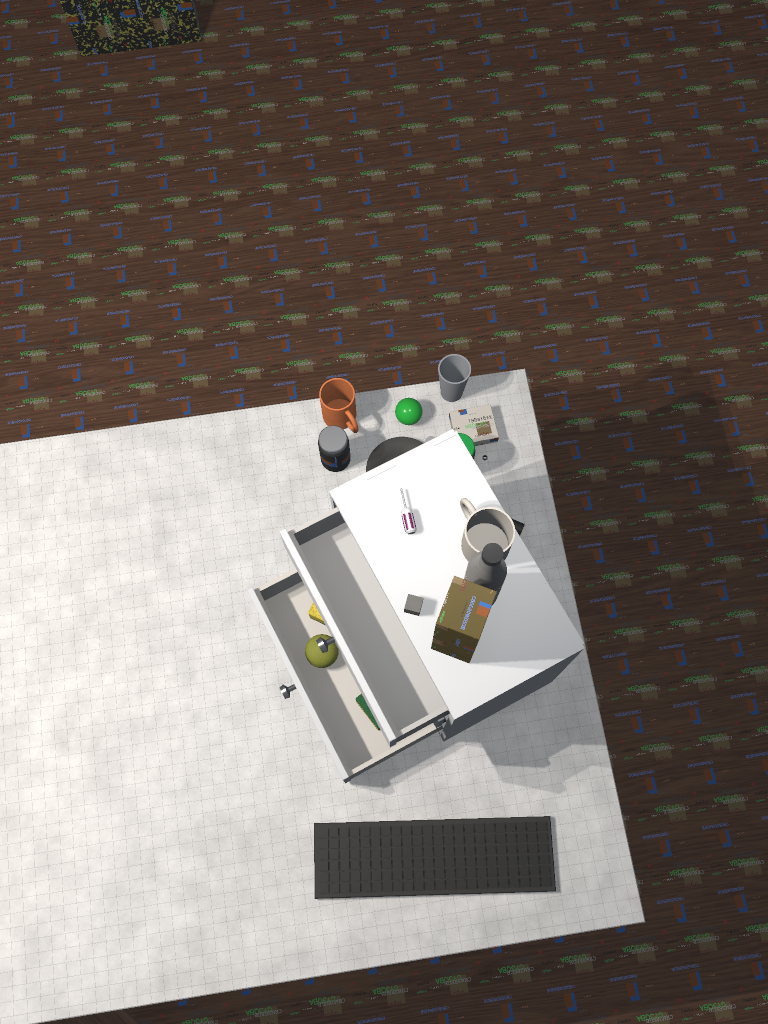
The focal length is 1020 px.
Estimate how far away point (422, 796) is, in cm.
190.5
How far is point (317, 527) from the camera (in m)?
1.767
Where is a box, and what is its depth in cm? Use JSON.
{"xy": [475, 424], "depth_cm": 210.8}
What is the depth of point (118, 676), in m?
1.978
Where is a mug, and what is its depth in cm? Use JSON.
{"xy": [485, 529], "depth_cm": 169.5}
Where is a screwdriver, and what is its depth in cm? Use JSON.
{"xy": [408, 518], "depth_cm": 168.7}
